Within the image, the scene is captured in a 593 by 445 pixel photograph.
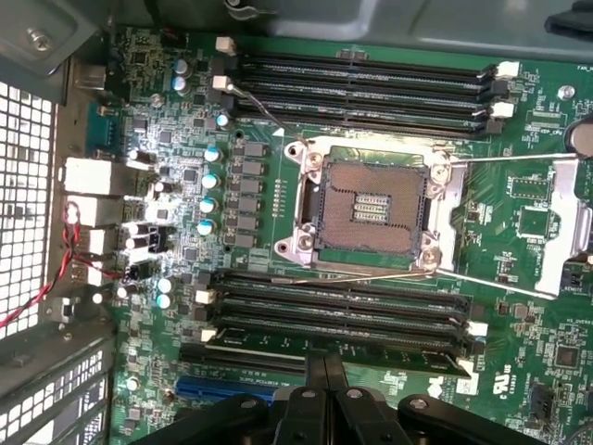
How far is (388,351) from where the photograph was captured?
204 millimetres

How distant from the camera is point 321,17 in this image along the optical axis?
193mm

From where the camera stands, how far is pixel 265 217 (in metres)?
0.215

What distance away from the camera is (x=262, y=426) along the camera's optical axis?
0.315ft

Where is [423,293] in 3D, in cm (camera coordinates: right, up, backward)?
(7.4, -3.8, -20.9)

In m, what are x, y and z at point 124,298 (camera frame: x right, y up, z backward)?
(-0.105, -0.044, -0.222)

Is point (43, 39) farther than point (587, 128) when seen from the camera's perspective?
No

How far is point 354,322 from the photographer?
0.696 feet

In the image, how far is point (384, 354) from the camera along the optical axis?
0.200 metres

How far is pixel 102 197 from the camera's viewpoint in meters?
0.197

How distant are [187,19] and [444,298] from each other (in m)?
0.210

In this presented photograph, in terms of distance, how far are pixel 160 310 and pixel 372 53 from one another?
0.196 metres

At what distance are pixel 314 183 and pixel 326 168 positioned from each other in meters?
0.011

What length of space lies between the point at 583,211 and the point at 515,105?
8.7cm

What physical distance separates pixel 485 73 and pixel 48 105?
22.5 centimetres

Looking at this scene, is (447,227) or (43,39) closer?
(43,39)

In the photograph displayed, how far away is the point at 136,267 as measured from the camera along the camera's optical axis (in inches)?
8.11

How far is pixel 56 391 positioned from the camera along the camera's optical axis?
17.4 centimetres

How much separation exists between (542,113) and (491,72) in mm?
42

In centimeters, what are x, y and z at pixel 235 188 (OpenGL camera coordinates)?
(-3.5, 2.2, -21.5)

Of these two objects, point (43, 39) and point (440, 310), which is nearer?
point (43, 39)
